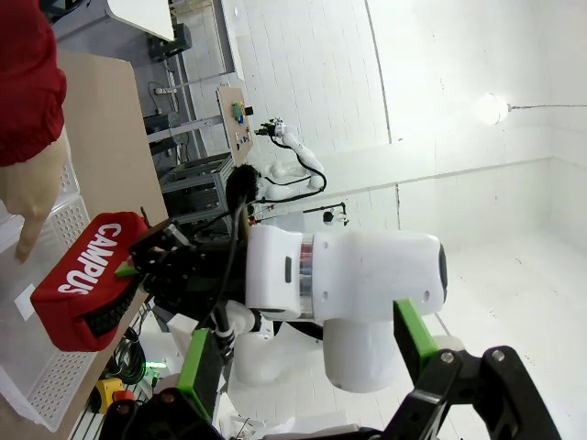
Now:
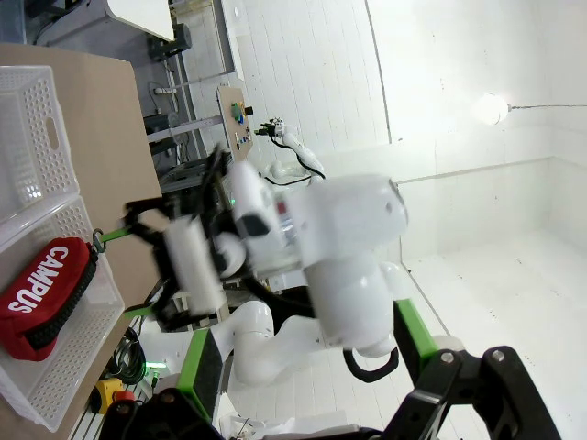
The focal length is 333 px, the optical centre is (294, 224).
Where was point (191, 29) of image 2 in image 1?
[191, 29]
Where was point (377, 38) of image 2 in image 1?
[377, 38]
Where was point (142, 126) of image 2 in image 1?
[142, 127]
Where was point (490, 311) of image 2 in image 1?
[490, 311]
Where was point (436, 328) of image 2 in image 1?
[435, 328]
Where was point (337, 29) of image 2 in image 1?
[337, 29]
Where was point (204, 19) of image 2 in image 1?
[204, 19]
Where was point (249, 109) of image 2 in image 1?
[249, 109]
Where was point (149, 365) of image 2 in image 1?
[149, 365]
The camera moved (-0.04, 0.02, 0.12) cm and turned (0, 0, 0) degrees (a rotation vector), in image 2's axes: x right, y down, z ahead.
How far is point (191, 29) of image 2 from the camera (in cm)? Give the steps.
Same point in image 1: (191, 29)
Lens distortion: too large to triangulate
Depth ≈ 325.7 cm
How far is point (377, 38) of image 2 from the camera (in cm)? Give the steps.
Same point in image 1: (377, 38)
Lens distortion: too large to triangulate
Depth ≈ 353.2 cm
